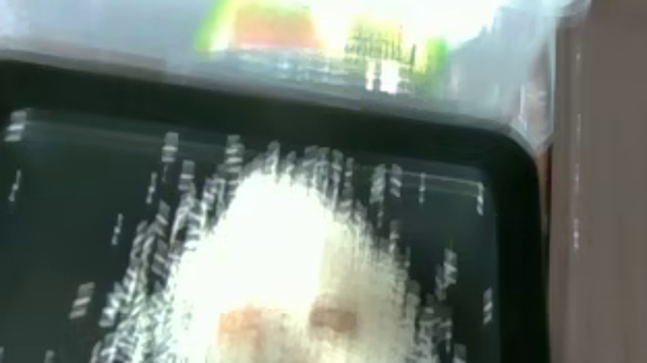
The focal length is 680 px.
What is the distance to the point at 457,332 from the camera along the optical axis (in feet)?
1.004

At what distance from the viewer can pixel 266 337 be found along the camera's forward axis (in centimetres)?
29.8

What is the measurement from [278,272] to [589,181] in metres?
0.176

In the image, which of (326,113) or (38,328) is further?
(326,113)

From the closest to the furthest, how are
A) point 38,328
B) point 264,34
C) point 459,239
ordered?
point 38,328
point 459,239
point 264,34

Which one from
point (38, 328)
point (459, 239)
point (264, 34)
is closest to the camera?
point (38, 328)

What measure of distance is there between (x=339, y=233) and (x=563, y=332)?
0.117 metres

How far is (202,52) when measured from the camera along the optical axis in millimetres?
375

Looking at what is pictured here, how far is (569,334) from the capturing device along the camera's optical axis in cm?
30.8

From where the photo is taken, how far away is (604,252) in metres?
0.332

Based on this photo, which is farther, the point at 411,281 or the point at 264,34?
the point at 264,34

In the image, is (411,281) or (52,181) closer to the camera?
(411,281)

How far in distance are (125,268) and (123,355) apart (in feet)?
0.130

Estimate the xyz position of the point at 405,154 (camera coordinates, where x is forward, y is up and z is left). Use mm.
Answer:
(351, 14, -43)

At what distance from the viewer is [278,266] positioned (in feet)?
1.040

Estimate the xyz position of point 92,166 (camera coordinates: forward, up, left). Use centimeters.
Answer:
(34.5, 0.7, 10.9)

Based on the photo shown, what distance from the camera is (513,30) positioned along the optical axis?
0.304 metres

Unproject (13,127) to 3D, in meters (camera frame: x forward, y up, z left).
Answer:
(0.355, 0.027, 0.149)

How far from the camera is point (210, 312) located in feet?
1.000

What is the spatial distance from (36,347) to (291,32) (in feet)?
0.599

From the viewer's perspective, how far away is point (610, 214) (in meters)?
0.345

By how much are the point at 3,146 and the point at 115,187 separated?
0.192ft

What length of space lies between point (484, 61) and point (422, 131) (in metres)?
0.048
